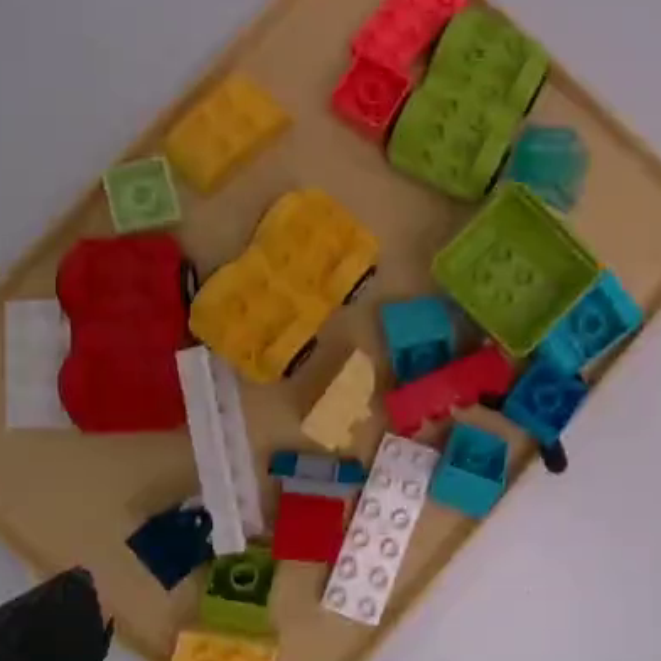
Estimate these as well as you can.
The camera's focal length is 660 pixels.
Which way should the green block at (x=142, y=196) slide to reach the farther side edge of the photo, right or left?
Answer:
right
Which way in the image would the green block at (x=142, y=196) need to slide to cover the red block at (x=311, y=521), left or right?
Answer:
right
